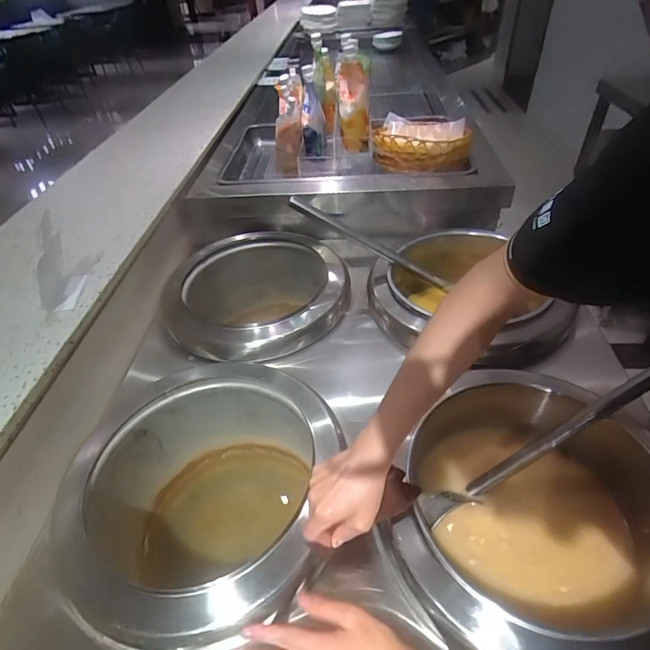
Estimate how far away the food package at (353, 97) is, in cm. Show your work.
Edges: (351, 54), (355, 153)
Physical span ≈ 21.2 cm
Span in pixels = sqrt((355 - 351)^2 + (153 - 54)^2) = 99 px
Focal length ≈ 410 px
Distance from the camera = focal length * physical span / span in pixels = 410 * 21.2 / 99 = 87.8 cm
